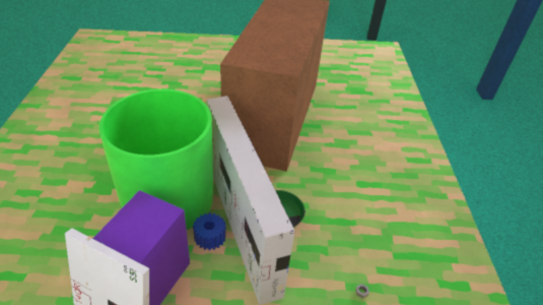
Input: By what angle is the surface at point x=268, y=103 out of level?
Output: 90 deg
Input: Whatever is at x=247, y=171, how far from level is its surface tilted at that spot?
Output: 0 deg
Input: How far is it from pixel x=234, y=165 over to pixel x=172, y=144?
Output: 17cm
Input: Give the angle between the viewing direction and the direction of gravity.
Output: 48 deg
